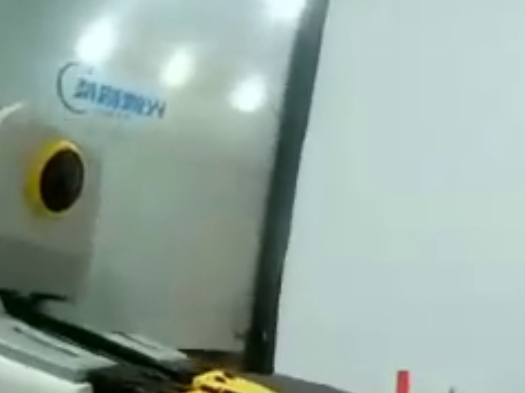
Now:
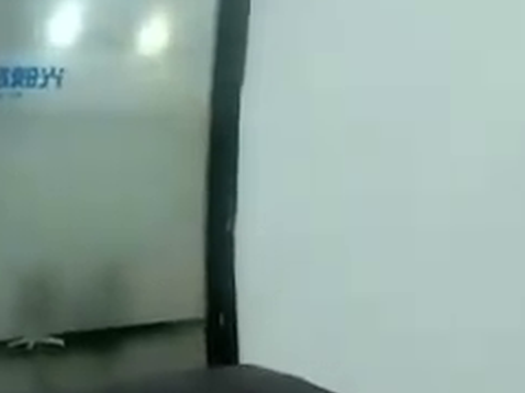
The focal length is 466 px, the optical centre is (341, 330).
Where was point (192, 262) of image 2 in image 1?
[242, 286]
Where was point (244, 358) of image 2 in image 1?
[277, 370]
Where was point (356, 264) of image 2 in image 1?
[391, 301]
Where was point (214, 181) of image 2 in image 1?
[269, 222]
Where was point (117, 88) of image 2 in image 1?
[204, 130]
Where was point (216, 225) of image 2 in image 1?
[266, 258]
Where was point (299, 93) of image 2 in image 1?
[356, 164]
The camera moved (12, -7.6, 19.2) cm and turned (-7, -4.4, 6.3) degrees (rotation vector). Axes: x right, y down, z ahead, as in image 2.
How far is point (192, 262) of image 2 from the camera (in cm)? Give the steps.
Same point in image 1: (242, 286)
Lens distortion: too large to triangulate
Depth ≈ 83.5 cm
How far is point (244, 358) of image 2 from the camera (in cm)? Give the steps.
Same point in image 1: (277, 370)
Lens distortion: small
With the camera's turn undone = (277, 370) rotated by (7, 4.4, -6.3) degrees = (315, 318)
Disparity in x = 315 - 244 = 71 px
Pixels from centre = 315 - 341 = -26 px
Depth = (focal length × move right - pixels from centre × move ahead) / disparity = (466 × 12 - (-26) × 19.2) / 71 = (5592 - (-499.2)) / 71 = 6091.2 / 71 = 85.8 cm
